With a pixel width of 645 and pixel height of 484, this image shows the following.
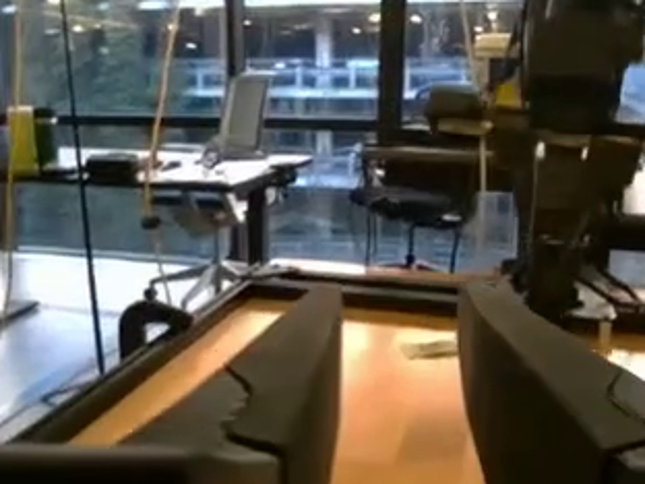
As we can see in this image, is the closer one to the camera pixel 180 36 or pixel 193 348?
pixel 193 348

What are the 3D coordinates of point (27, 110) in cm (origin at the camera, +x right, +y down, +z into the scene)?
(-102.4, -45.9, 232.2)

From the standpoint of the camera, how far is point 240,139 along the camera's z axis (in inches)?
107.19

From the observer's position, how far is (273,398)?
0.223ft

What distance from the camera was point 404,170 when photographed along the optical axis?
3.710 feet

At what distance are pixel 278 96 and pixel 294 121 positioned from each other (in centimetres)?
15.8

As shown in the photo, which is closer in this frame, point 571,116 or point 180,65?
point 571,116

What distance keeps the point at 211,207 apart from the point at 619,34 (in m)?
2.499

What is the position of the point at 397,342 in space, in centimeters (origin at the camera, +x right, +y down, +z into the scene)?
(8.1, 10.7, 72.5)

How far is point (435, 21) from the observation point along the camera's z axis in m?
3.083

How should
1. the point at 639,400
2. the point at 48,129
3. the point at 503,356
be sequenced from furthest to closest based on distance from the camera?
the point at 48,129 → the point at 503,356 → the point at 639,400

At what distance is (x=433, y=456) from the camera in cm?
50.3

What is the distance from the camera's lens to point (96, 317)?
299.9 cm

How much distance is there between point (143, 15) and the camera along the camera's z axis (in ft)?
11.707

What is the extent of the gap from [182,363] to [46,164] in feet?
6.363

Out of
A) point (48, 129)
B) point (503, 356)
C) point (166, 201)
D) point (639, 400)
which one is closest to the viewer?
point (639, 400)

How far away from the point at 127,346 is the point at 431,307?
34.7 cm

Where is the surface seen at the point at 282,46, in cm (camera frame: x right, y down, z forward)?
(-20.8, -101.8, 343.5)

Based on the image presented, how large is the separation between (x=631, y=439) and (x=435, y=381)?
58.1 centimetres

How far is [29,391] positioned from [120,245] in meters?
1.285

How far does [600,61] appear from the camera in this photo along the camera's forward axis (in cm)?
40.5

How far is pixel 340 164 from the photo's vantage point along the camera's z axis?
3.480m

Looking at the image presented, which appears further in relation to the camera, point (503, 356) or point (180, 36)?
point (180, 36)
